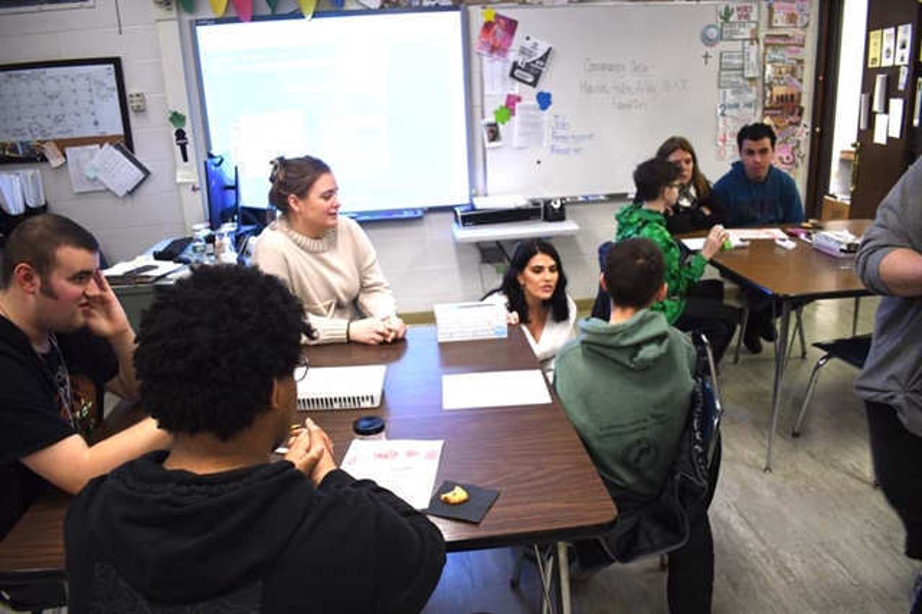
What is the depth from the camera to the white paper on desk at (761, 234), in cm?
342.2
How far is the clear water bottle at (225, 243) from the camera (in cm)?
339.6
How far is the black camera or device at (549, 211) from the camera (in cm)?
433.6
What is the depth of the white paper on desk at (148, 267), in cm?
335.5
